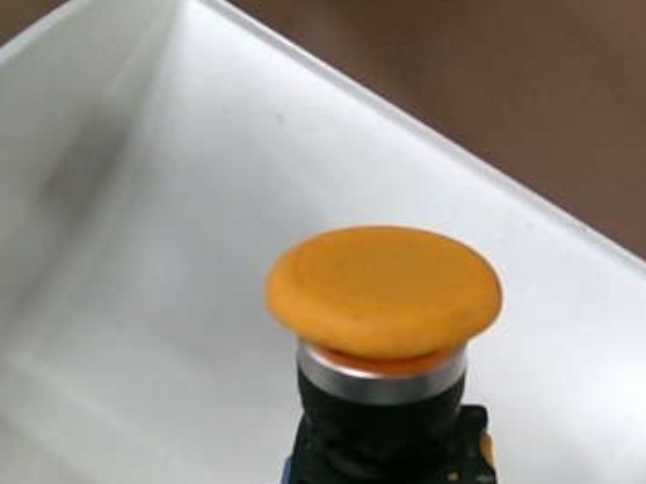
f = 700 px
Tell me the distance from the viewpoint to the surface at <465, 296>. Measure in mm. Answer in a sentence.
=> Its depth is about 111 millimeters.
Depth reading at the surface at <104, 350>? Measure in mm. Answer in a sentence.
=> The depth is 259 millimeters.
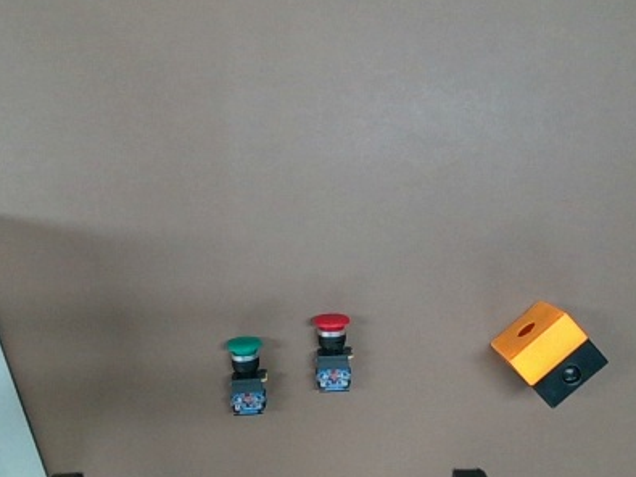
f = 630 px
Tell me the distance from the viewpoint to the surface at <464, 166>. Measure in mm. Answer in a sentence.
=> Its depth is about 655 millimeters.
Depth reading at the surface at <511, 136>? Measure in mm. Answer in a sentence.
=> The depth is 651 millimeters.
